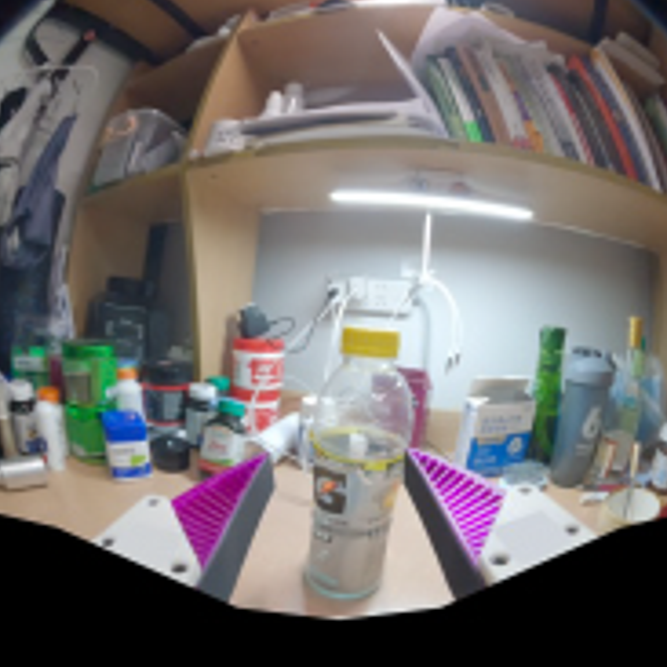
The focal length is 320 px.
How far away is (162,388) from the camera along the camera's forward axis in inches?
18.38

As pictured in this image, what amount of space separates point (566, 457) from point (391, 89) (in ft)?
2.809

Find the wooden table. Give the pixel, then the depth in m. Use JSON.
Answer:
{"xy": [260, 581], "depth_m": 0.213}

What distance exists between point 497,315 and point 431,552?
57.0 cm

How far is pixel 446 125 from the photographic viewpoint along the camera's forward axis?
376 mm

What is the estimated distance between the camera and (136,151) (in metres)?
0.461

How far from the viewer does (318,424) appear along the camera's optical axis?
0.668 feet

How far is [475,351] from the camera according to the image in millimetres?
692

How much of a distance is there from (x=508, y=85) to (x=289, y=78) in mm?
510

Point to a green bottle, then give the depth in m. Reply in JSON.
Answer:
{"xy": [548, 391], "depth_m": 0.455}

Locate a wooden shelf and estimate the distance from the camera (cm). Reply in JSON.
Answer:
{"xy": [369, 158], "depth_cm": 37.7}

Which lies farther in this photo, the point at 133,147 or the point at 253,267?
the point at 253,267

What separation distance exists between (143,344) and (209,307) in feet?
0.591

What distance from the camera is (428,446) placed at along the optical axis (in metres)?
0.545

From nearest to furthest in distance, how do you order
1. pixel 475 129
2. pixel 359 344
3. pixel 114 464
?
pixel 359 344, pixel 114 464, pixel 475 129

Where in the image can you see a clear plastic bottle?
(351,479)

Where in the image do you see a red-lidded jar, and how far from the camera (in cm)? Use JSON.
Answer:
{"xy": [260, 369], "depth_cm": 56.5}

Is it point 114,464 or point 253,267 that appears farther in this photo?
point 253,267

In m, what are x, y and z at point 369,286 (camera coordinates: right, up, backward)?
(0.083, 0.108, -0.720)

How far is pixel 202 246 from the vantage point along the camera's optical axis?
0.496m

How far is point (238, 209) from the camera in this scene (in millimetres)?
584

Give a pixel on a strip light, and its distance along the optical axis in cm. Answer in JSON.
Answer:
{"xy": [435, 202], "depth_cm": 42.0}

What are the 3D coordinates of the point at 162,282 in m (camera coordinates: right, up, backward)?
(-0.499, 0.147, -0.824)
